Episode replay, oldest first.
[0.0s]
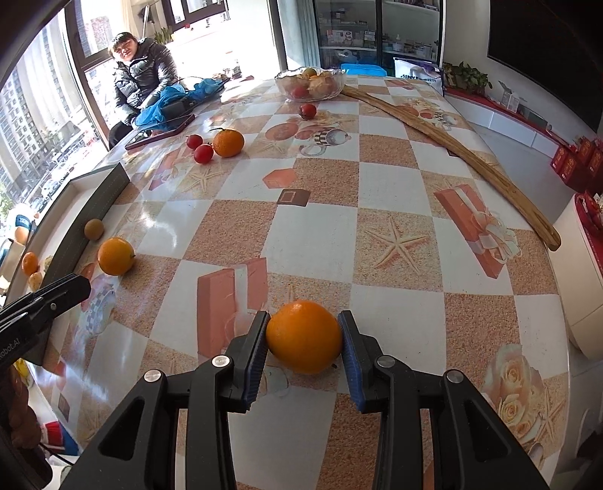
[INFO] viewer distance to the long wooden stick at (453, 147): 205 mm.
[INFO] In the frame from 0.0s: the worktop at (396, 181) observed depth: 189 mm.
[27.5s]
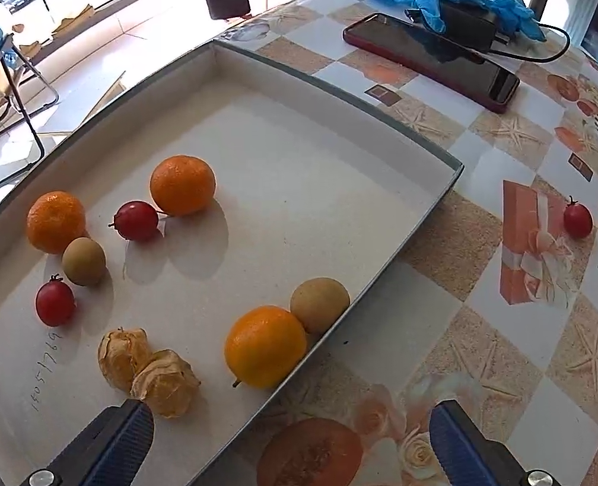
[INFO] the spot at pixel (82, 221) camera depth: 189 mm.
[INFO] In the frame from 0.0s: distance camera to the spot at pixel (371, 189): 185 mm.
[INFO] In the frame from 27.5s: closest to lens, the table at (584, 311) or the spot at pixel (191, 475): The spot at pixel (191, 475).
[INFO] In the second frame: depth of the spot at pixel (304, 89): 229 mm.
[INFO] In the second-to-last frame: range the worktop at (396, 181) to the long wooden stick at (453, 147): 107 mm.
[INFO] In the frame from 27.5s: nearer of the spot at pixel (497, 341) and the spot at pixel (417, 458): The spot at pixel (417, 458).
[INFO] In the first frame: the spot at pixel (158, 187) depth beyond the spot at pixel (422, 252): 80 mm.
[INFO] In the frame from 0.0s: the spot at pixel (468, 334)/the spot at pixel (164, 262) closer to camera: The spot at pixel (468, 334).
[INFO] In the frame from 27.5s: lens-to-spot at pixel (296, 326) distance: 146 mm.
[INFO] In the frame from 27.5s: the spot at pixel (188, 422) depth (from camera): 148 mm.
